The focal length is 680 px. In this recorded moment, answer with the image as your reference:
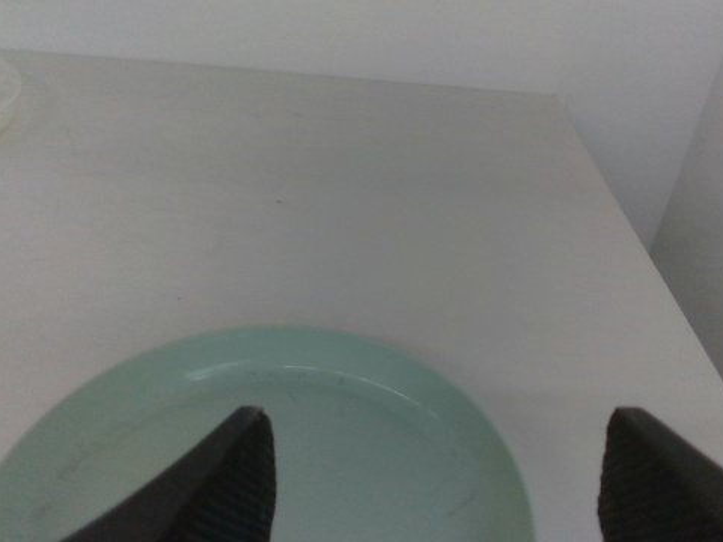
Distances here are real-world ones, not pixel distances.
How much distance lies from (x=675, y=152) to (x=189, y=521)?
0.687 m

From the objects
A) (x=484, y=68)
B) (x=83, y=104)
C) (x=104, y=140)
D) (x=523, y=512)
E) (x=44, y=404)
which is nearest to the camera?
(x=523, y=512)

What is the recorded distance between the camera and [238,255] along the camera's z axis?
38.5 centimetres

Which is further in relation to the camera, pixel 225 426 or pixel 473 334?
pixel 473 334

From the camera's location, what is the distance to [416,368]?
0.972 feet

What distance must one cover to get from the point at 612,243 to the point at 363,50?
0.295m

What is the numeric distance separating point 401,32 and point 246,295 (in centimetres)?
33.7

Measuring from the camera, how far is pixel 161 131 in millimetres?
499

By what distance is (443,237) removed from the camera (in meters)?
0.415

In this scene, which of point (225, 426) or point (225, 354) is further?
point (225, 354)

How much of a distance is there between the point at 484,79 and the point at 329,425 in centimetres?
43.2

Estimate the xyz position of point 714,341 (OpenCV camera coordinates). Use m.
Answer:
(0.311, 0.062, 0.583)

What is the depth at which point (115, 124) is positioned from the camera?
50.1 centimetres

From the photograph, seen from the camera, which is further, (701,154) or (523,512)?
(701,154)

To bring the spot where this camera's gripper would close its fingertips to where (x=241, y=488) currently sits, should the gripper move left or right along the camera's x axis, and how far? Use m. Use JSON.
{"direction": "left", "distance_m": 0.031}

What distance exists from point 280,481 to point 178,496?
0.181 meters

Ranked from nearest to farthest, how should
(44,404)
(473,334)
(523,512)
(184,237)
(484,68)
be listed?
(523,512) < (44,404) < (473,334) < (184,237) < (484,68)

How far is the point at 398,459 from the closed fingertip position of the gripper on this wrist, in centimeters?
15.7

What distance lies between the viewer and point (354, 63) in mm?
610

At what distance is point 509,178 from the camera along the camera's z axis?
0.487 metres

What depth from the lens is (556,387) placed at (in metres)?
0.314

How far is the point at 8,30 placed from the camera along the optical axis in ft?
1.954

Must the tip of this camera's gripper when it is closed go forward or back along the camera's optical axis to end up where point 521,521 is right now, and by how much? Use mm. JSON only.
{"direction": "forward", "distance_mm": 120}

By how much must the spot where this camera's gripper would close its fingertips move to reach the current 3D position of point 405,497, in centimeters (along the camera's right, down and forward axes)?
(0.2, 5.4, 13.7)

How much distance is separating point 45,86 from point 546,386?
44.3cm

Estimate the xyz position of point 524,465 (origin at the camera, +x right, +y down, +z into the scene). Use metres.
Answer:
(0.066, 0.079, 0.273)

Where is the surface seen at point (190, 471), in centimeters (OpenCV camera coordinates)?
(-2.2, 2.6, 9.1)
